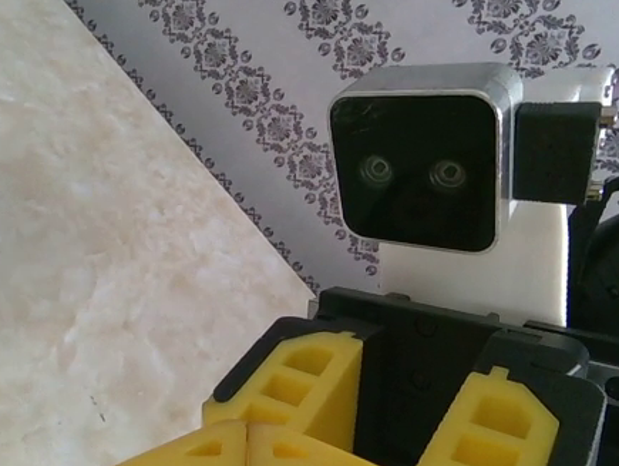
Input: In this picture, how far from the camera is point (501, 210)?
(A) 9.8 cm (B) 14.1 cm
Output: B
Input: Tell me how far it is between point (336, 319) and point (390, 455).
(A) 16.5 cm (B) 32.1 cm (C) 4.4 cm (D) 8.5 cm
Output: C
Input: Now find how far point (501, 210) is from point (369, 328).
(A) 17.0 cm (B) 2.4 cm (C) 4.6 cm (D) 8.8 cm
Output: C
